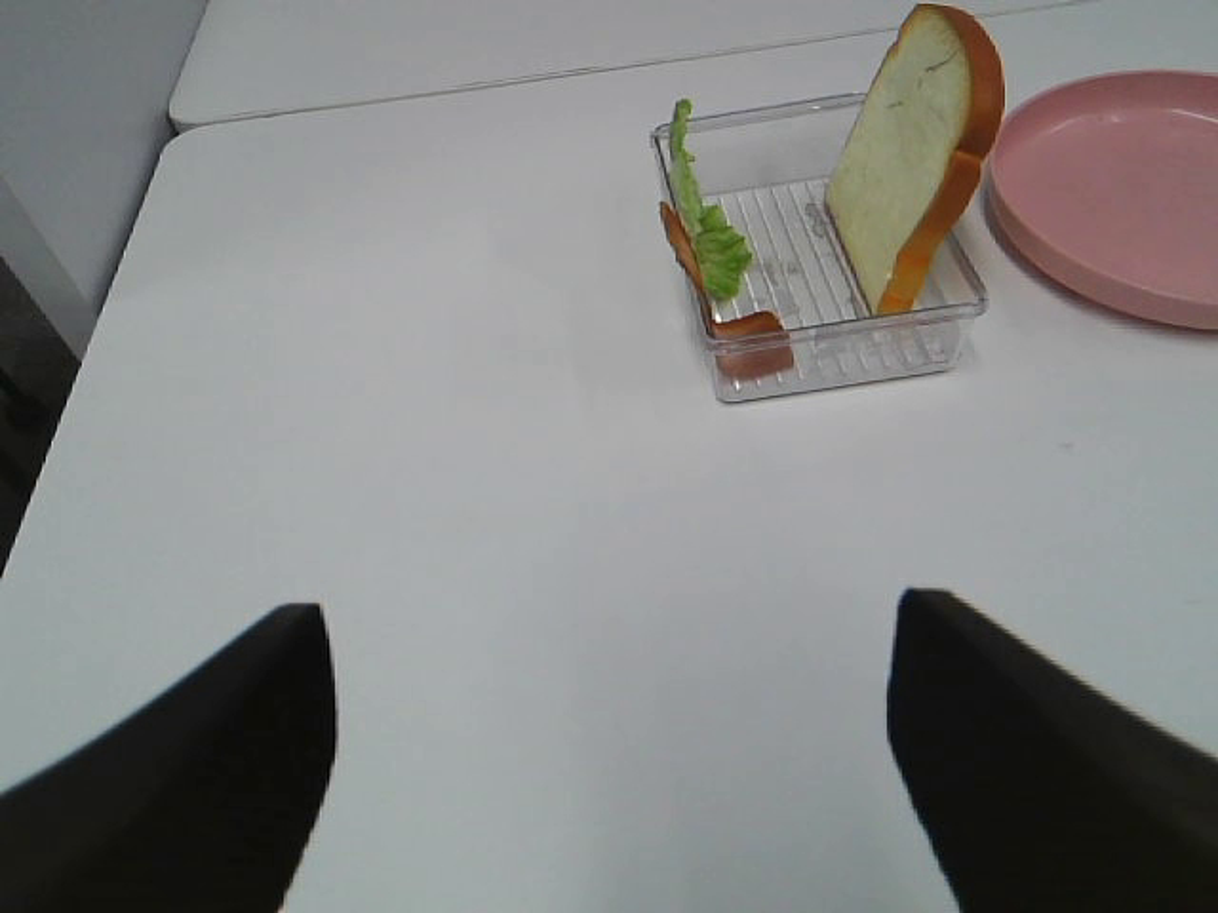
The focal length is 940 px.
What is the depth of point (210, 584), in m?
0.432
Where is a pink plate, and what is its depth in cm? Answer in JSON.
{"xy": [1106, 162], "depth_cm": 56.5}
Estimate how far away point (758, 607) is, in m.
0.400
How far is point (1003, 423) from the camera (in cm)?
45.4
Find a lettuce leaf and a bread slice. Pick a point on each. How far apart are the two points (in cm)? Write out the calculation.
Lettuce leaf: at (720, 248), depth ~ 51.7 cm
Bread slice: at (906, 175), depth ~ 46.9 cm
Difference across the image ~ 9.0 cm
Depth difference = 51.7 - 46.9 = 4.8 cm
Total distance = sqrt(difference across the image**2 + depth difference**2) = sqrt(9.0**2 + 4.8**2) = 10.2 cm
